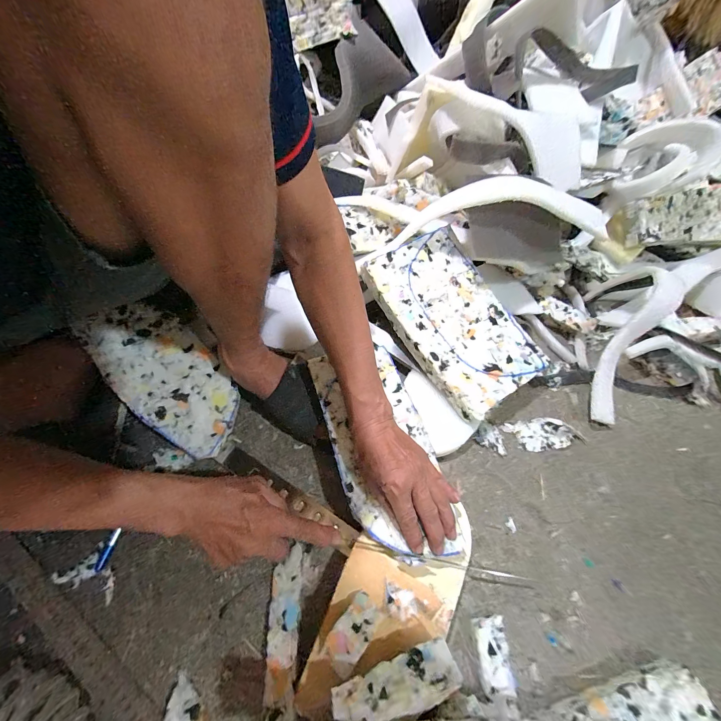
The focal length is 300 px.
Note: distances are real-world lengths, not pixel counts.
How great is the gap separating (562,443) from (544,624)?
0.728ft

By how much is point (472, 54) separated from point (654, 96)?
0.446 metres

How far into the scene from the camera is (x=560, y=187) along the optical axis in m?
0.502

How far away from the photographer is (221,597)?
348mm

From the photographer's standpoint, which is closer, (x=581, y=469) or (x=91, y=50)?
(x=91, y=50)

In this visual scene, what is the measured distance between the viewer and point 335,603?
323 millimetres

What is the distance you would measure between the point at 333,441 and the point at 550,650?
1.059ft

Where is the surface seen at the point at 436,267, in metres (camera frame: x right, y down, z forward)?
(0.123, -0.150, 0.487)

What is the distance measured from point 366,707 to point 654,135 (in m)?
1.021

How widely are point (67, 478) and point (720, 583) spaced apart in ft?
2.304

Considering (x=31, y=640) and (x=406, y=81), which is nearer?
(x=31, y=640)

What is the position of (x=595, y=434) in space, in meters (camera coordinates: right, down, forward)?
(0.356, 0.112, 0.459)

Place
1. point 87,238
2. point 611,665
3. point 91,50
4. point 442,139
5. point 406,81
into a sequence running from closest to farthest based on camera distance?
point 91,50, point 87,238, point 611,665, point 442,139, point 406,81

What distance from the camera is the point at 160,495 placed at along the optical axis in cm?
28.2

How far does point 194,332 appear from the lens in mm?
460

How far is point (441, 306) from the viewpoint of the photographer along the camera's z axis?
18.64 inches

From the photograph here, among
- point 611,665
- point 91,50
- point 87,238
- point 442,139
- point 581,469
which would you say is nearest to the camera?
point 91,50

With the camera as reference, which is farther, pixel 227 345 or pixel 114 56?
pixel 227 345

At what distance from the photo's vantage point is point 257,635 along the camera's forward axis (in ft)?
1.073

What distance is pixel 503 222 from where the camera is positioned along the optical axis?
1.554ft

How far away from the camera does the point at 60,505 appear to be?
0.236 meters

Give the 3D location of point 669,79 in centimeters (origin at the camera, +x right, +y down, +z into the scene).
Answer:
(64.6, -58.8, 63.4)

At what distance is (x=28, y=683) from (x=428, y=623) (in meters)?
0.394
